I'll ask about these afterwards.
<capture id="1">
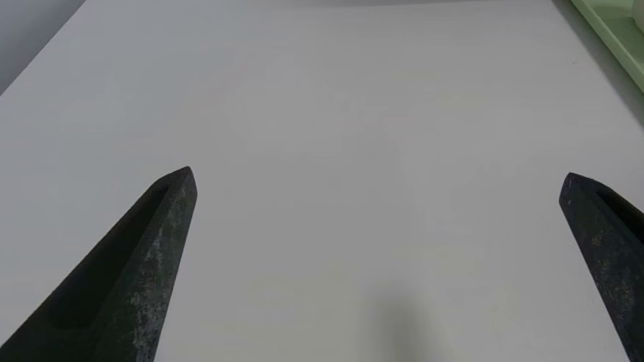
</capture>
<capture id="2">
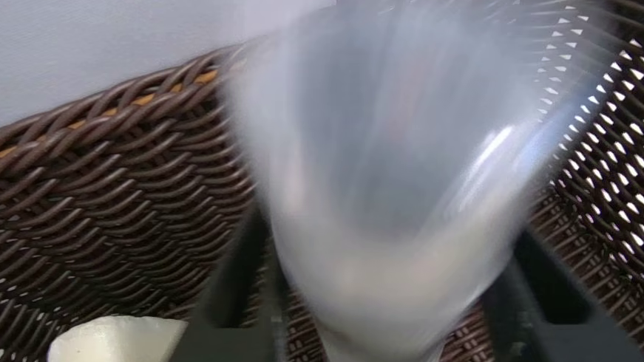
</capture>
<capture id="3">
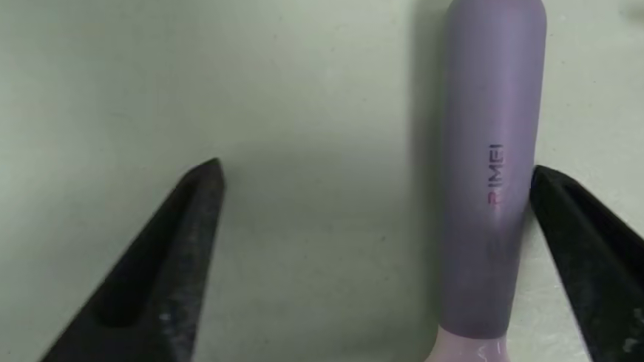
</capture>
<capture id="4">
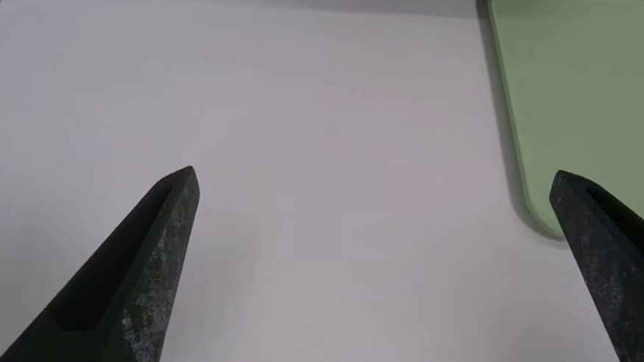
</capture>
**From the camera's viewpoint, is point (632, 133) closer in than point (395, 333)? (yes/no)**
no

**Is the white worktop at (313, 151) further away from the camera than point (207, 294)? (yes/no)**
yes

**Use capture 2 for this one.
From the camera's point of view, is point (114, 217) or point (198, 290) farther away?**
point (198, 290)

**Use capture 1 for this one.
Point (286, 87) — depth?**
about 13 in

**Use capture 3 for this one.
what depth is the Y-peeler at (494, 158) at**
about 4 in

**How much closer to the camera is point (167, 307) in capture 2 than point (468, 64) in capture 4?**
8 in

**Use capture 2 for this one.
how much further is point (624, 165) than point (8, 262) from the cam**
about 1 in

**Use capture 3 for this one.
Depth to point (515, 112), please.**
about 4 in

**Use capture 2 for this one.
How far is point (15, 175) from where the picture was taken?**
about 6 in

